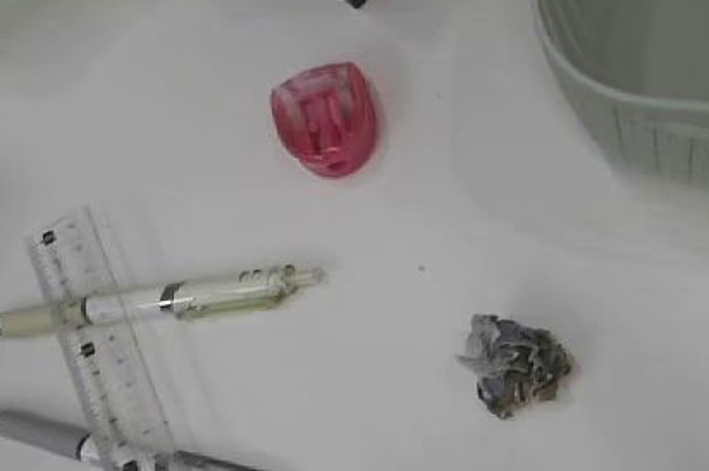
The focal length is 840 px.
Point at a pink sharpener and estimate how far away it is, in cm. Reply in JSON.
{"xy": [326, 117], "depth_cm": 32.3}
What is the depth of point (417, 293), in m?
0.325
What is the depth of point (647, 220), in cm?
31.2
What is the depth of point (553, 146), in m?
0.322
